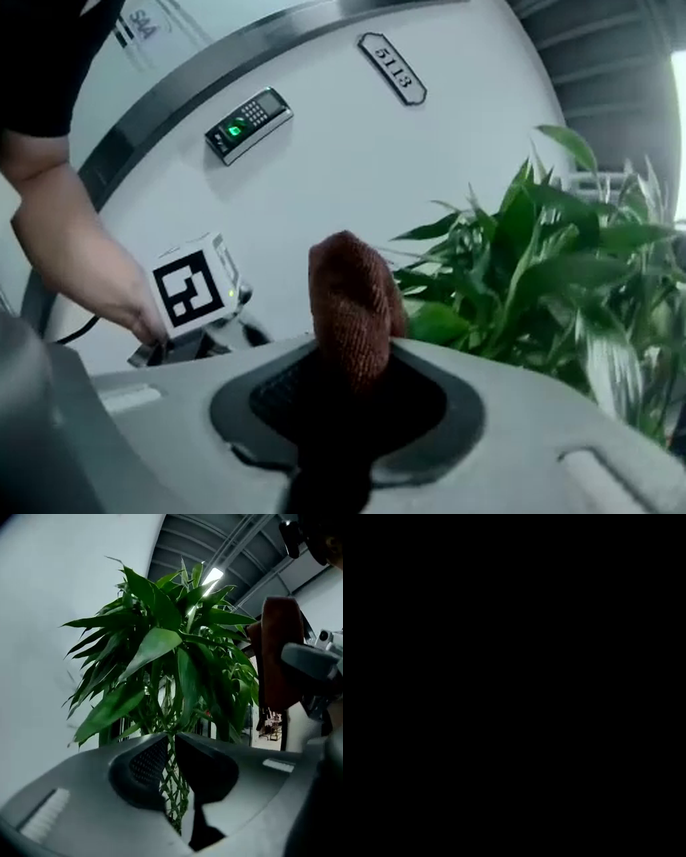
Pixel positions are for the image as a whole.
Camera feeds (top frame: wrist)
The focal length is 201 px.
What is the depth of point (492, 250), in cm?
26.0
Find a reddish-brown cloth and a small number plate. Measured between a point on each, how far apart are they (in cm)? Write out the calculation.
Reddish-brown cloth: pixel (351, 305), depth ≈ 8.3 cm
Small number plate: pixel (391, 67), depth ≈ 49.0 cm
Gap across the image ≈ 52.7 cm
Depth gap = 49.0 − 8.3 = 40.7 cm
Total distance = √(gap across the image² + depth gap²) = √(52.7² + 40.7²) = 66.6 cm
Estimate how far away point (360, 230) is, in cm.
50.0
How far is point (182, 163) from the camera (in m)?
0.35
